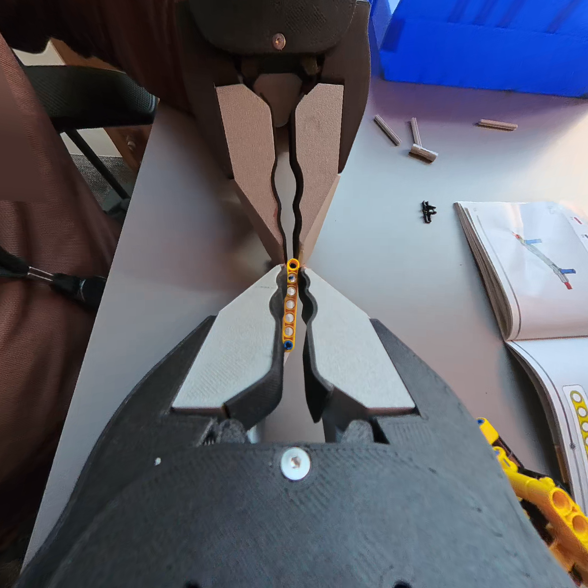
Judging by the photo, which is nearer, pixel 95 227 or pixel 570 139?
pixel 95 227

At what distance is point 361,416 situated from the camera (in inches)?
2.50

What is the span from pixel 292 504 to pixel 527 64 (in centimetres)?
41.4

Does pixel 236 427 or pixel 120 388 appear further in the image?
pixel 120 388

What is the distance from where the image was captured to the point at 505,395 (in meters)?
0.163

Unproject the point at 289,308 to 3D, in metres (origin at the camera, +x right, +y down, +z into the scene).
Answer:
(-0.003, 0.008, 0.141)

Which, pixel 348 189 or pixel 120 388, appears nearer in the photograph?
pixel 120 388

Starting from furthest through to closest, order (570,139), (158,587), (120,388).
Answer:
(570,139) > (120,388) > (158,587)

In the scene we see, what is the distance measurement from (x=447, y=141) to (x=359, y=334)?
0.258m

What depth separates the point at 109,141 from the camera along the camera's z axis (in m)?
1.077

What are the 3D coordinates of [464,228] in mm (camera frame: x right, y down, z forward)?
(142, -55, 206)

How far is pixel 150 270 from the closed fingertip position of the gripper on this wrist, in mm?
102

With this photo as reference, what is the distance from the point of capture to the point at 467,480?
0.051m

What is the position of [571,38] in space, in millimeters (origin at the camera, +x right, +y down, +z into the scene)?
(258, -237, 229)

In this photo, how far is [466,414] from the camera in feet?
0.207

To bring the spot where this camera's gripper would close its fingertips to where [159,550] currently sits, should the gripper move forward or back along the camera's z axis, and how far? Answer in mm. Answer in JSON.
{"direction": "back", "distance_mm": 114}

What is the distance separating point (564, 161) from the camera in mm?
246

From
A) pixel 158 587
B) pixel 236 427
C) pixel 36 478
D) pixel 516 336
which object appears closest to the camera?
pixel 158 587

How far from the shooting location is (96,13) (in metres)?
0.192

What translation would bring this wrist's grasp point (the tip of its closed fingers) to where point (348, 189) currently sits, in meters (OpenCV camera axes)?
(0.047, -0.076, 0.059)

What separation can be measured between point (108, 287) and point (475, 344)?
0.255 metres

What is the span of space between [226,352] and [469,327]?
17.7 cm

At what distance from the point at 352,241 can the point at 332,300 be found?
0.341 feet

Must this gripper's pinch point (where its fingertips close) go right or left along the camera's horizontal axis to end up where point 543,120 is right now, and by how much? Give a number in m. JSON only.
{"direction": "right", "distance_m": 0.269}

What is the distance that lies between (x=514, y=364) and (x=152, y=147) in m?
0.325

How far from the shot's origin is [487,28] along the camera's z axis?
0.221 m

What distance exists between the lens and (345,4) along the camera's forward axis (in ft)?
0.365
